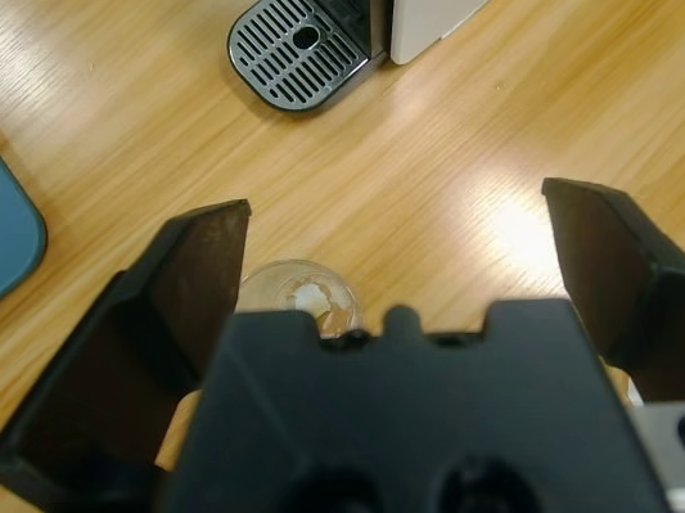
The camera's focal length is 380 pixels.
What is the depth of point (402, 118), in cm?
29.2
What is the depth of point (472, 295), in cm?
28.2
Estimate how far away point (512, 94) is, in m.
0.298
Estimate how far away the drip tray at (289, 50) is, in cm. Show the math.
True size: about 8.3 cm
Edge pixels: (251, 9), (331, 96)
Size in the image = sqrt((331 - 251)^2 + (96 - 9)^2) = 118 px
Depth = focal length * true size / size in the image = 380 * 8.3 / 118 = 26.7 cm
